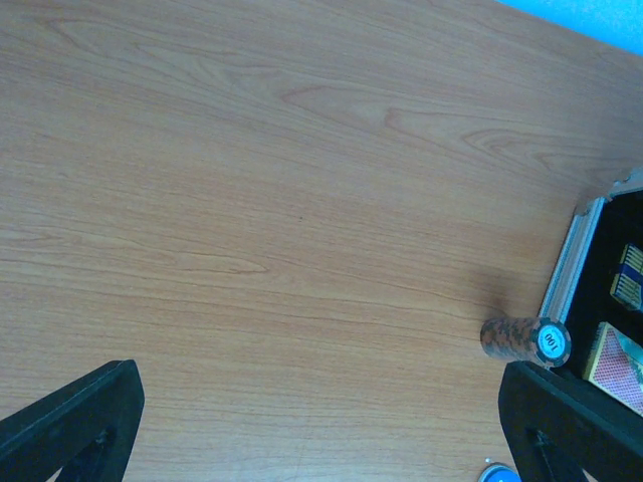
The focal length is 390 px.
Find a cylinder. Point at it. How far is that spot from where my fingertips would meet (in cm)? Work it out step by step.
Where the fingertips would meet: at (320, 384), depth ≈ 9.5 cm
Cylinder: at (539, 340), depth ≈ 31.5 cm
Ahead = object depth - fingertip depth = 31.5 - 9.5 = 22.0 cm
Right of the fingertips ≈ 17.8 cm
Down from the fingertips ≈ 4.5 cm
Straight-line distance = √(ahead² + right² + down²) = √(22.0² + 17.8² + 4.5²) = 28.7 cm
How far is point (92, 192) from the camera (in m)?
0.31
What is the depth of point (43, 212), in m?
0.30
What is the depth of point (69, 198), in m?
0.30
